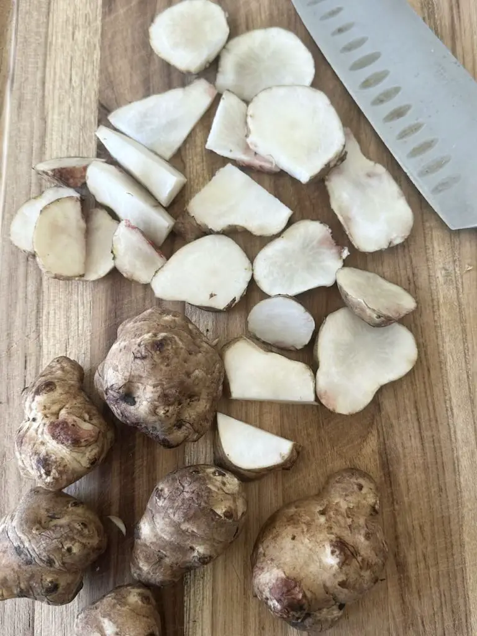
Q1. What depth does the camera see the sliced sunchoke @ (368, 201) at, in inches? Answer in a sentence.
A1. From the lens, the sliced sunchoke @ (368, 201) is about 12.1 inches away.

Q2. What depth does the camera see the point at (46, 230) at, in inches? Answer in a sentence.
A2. From the lens, the point at (46, 230) is about 12.1 inches away.

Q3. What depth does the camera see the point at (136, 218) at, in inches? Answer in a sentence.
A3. From the lens, the point at (136, 218) is about 12.3 inches away.

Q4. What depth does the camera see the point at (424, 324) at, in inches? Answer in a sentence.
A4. From the lens, the point at (424, 324) is about 11.8 inches away.

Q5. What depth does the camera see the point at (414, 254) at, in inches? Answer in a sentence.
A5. From the lens, the point at (414, 254) is about 12.0 inches away.

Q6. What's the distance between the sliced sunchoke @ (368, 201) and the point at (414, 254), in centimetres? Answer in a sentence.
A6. The estimated distance from the point at (414, 254) to the sliced sunchoke @ (368, 201) is 2.8 centimetres.

